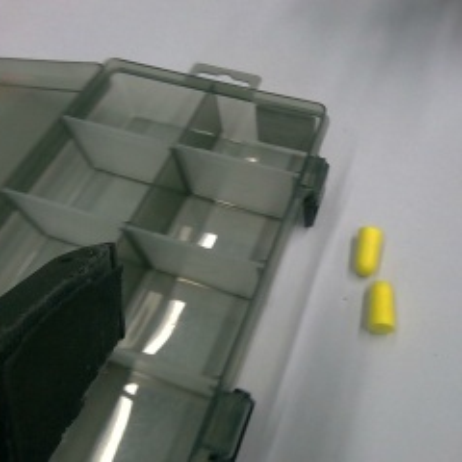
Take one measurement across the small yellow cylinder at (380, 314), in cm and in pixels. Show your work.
True size ≈ 2.5 cm
Opposite edges: (380, 282), (380, 333)
Apparent size = 333 - 282 = 51 px
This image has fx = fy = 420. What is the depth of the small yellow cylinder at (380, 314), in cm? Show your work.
Distance = focal length · true size / apparent size = 420 · 2.5 / 51 = 20.6 cm
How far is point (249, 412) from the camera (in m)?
0.177
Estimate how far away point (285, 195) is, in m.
0.209
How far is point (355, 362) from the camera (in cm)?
19.5
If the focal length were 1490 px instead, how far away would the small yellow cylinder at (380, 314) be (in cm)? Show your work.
Distance = focal length · true size / apparent size = 1490 · 2.5 / 51 = 73.0 cm
